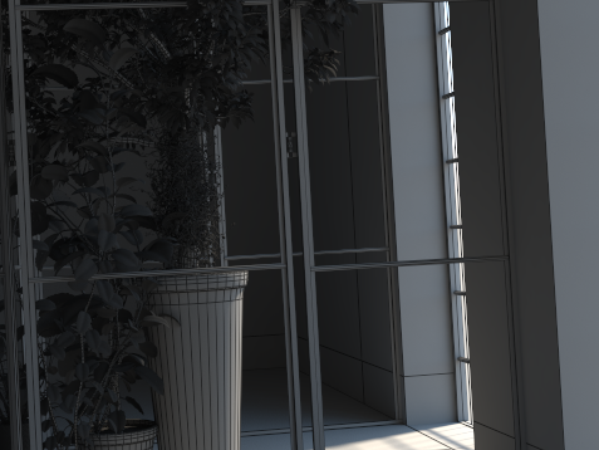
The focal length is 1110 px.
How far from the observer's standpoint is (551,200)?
4553 millimetres

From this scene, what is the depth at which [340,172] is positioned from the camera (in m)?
8.51

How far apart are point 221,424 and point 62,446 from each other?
80 cm

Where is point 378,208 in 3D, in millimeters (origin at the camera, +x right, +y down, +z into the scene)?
(530, -115, 7586)

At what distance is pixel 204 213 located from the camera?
18.3ft

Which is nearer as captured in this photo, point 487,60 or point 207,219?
point 487,60

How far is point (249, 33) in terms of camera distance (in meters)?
4.65

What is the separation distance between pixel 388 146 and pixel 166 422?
2.68 metres

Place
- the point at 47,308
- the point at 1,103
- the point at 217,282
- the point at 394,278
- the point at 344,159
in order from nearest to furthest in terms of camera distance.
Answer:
the point at 1,103 → the point at 47,308 → the point at 217,282 → the point at 394,278 → the point at 344,159

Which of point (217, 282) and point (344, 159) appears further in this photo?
point (344, 159)

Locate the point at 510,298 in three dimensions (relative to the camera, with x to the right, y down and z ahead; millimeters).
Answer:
(910, 318, 4918)

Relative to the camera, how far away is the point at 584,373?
4569 mm

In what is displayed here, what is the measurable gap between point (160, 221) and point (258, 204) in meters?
5.14

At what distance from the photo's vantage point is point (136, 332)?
503 centimetres

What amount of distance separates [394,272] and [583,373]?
2800 millimetres

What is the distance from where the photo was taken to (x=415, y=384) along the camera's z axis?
725 cm

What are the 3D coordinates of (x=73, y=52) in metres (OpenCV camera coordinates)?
(-1.18, -0.90, 5.71)

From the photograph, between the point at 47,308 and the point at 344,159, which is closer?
the point at 47,308

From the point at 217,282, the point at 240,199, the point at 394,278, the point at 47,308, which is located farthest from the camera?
the point at 240,199

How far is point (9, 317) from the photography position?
447 cm

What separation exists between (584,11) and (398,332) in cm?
315

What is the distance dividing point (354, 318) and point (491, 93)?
3545 mm

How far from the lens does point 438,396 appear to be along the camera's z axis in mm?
7285
